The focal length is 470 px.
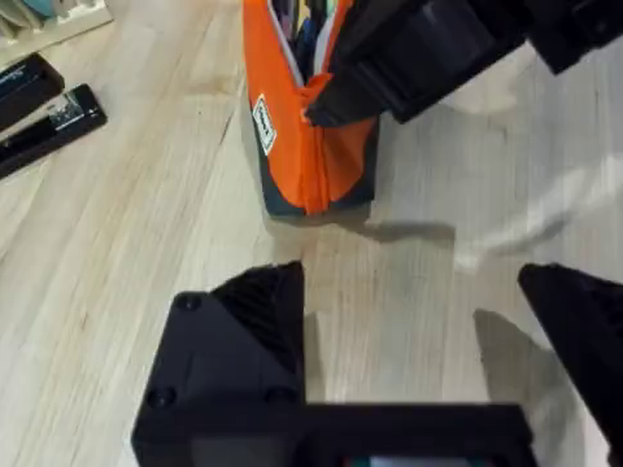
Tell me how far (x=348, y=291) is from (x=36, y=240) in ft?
0.779

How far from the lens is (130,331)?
315 millimetres

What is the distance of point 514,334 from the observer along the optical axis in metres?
0.286

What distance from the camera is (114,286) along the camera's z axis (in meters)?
0.330

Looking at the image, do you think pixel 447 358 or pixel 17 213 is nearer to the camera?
pixel 447 358

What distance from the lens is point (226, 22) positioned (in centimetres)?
42.7

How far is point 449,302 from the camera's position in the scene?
11.74 inches

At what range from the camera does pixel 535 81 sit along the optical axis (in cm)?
36.2

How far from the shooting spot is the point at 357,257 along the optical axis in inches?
12.54

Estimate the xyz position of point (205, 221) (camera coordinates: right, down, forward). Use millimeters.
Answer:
(-77, -9, 344)

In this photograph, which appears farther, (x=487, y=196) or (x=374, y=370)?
(x=487, y=196)

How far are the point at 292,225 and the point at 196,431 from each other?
0.215 meters

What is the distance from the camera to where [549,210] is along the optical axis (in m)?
0.316

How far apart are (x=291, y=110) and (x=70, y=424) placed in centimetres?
23.7

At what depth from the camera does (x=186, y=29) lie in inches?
16.88

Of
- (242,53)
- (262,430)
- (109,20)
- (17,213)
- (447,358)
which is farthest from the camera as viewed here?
(109,20)

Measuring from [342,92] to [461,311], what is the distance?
17.1cm

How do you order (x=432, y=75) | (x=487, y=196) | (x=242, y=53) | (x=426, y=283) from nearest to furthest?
1. (x=432, y=75)
2. (x=426, y=283)
3. (x=487, y=196)
4. (x=242, y=53)

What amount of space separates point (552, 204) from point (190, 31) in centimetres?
33.4

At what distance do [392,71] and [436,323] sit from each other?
0.579 ft

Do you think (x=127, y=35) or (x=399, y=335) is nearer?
(x=399, y=335)

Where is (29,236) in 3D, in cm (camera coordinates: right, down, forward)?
(-21.4, 0.3, 35.6)

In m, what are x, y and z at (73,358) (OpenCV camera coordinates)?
(-0.158, 0.083, 0.312)
